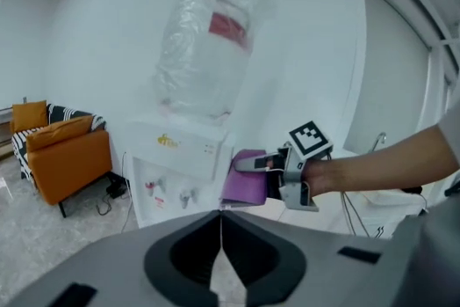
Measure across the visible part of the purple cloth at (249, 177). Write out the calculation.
True size ≈ 8.5 cm
Endpoints: (226, 177), (265, 177)
Size in the image = 265 − 226 = 39 px
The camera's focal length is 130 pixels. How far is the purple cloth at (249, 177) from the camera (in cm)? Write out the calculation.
Distance = focal length × true size / size in the image = 130 × 8.5 / 39 = 28.3 cm
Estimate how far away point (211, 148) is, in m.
0.299
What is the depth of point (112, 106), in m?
0.883
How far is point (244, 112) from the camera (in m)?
0.767
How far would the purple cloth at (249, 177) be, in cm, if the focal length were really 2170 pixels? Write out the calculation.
Distance = focal length × true size / size in the image = 2170 × 8.5 / 39 = 472.9 cm
